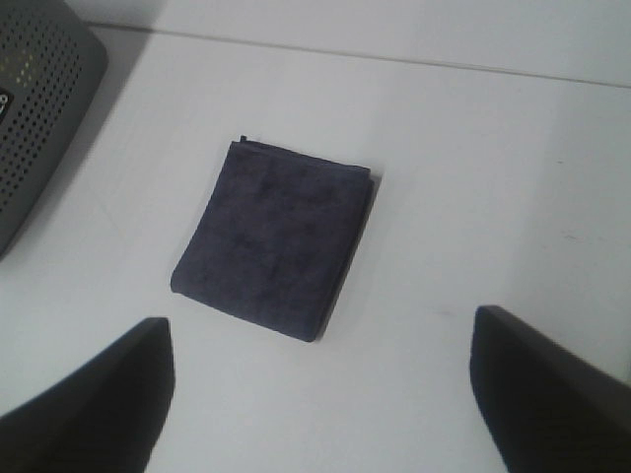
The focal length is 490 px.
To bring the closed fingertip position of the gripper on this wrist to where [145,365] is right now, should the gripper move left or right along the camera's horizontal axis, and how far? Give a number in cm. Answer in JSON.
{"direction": "left", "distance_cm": 3.5}

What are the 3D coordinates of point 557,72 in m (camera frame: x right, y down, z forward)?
(0.219, -0.133, 0.452)

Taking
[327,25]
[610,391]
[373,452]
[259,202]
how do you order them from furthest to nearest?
[327,25] → [259,202] → [373,452] → [610,391]

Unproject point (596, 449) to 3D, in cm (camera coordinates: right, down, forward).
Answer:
(4.1, 3.3, 7.2)

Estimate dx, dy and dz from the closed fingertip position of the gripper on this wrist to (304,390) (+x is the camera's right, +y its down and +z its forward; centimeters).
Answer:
(-1.0, 11.3, 29.7)

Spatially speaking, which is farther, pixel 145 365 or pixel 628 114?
pixel 628 114

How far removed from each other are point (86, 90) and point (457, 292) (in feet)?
1.534

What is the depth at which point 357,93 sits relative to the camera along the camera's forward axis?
0.498 metres

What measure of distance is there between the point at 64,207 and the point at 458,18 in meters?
0.463

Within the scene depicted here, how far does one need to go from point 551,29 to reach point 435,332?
30.5 centimetres

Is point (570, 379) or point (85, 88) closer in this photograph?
point (570, 379)

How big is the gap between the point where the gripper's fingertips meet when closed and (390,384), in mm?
305

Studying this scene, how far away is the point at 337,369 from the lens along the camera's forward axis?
416 mm

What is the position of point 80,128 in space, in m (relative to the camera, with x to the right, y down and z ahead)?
(-0.274, -0.106, 0.579)

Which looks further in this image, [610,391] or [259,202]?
[259,202]

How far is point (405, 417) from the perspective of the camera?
15.38 inches

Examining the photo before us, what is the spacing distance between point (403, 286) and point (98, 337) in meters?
0.299

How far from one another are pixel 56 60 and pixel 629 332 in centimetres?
59.3

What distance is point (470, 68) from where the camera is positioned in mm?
478

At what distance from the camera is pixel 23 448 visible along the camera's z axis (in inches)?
2.63

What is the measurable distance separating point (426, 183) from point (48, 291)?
399 mm

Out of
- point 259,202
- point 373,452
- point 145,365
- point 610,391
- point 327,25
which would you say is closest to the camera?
point 610,391

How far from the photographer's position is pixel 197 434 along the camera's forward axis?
0.428 m

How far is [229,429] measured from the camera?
423 millimetres

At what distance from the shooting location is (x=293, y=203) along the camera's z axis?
46.0 cm

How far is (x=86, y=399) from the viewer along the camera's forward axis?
8.1cm

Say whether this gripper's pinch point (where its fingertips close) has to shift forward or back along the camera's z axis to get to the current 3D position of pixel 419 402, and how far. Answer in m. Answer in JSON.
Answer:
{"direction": "forward", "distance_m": 0.271}
